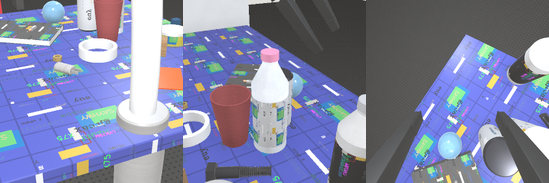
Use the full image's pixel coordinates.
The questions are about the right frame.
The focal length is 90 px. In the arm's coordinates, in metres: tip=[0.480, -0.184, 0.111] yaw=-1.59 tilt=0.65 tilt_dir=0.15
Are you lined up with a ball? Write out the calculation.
Ball: at (449, 145)
Spot straight below the gripper: (466, 109)
Error right in the picture ≈ -0.038 m
Error up in the picture ≈ -0.087 m
Picture right, in the arm's axes = (cos(yaw), sin(yaw)) = (cos(-1.59), sin(-1.59)) = (-0.019, -1.000)
Picture up, in the arm's axes = (-sin(yaw), cos(yaw)) = (1.000, -0.019)
Move = error right · picture right + error up · picture up = -0.038 · (-0.019, -1.000) + (-0.087) · (1.000, -0.019) = (-0.086, 0.040) m
Target = tip + move = (0.480, -0.184) + (-0.086, 0.040) = (0.394, -0.144) m
Length of the move = √((-0.086)² + 0.040²) = 0.095 m
Lined up (within 0.02 m)? 0.095 ≥ 0.02, so no
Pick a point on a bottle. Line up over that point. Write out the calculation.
Bottle: at (531, 63)
Spot straight below the gripper: (466, 109)
Error right in the picture ≈ 0.134 m
Error up in the picture ≈ 0.094 m
Picture right, in the arm's axes = (cos(yaw), sin(yaw)) = (cos(-1.59), sin(-1.59)) = (-0.019, -1.000)
Picture up, in the arm's axes = (-sin(yaw), cos(yaw)) = (1.000, -0.019)
Move = error right · picture right + error up · picture up = 0.134 · (-0.019, -1.000) + 0.094 · (1.000, -0.019) = (0.091, -0.136) m
Target = tip + move = (0.480, -0.184) + (0.091, -0.136) = (0.571, -0.320) m
Length of the move = √(0.091² + (-0.136)²) = 0.164 m
Lined up to begin with (within 0.02 m)? 0.164 ≥ 0.02, so no
